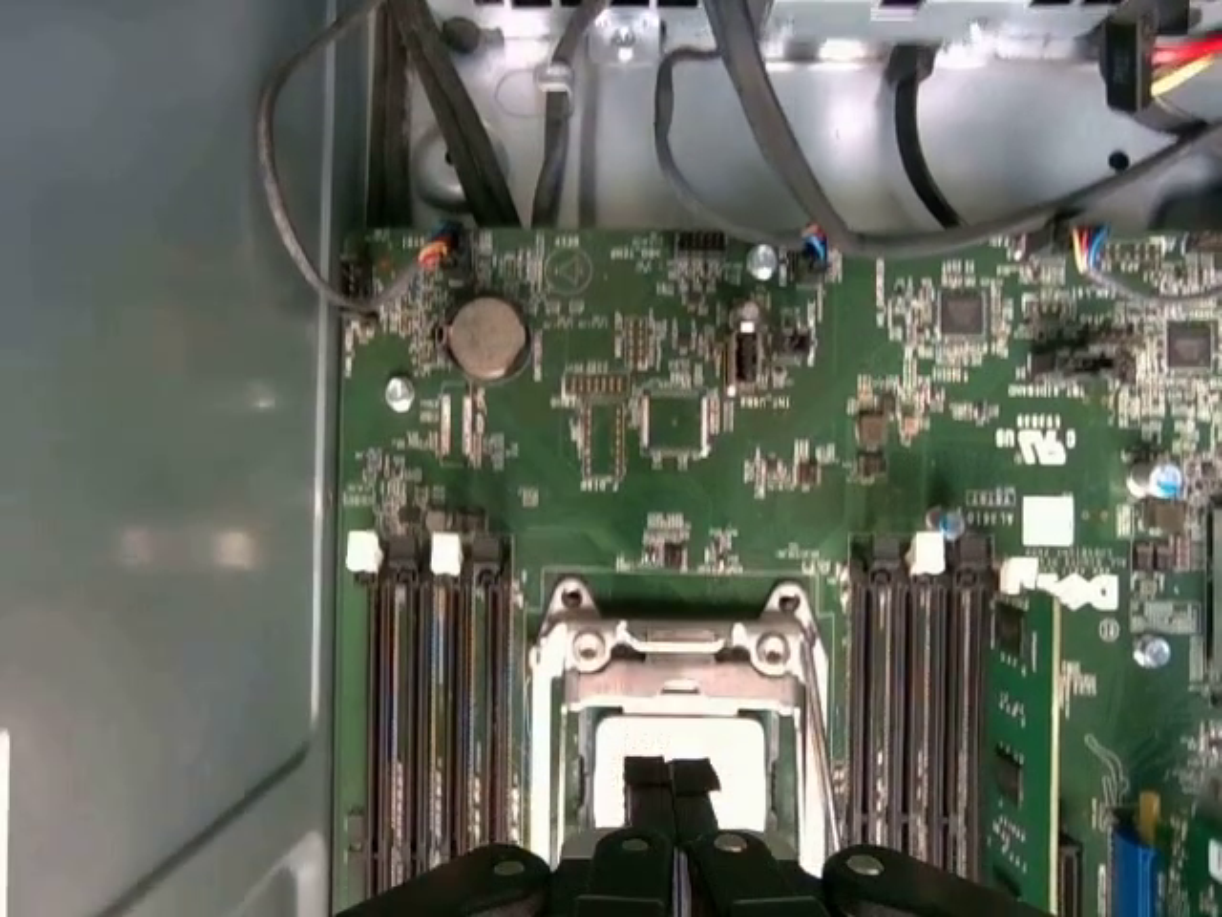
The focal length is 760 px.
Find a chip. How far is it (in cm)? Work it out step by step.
Location: (1190, 339)
Opposite edges: (1189, 321), (1189, 369)
Size in the image = 369 − 321 = 48 px
True size ≈ 1.2 cm
Distance = focal length × true size / size in the image = 760 × 1.2 / 48 = 19.0 cm
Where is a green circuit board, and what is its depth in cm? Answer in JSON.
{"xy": [697, 434], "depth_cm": 19.6}
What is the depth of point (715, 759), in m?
0.185
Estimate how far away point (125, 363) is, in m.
0.120
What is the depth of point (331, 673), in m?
0.196
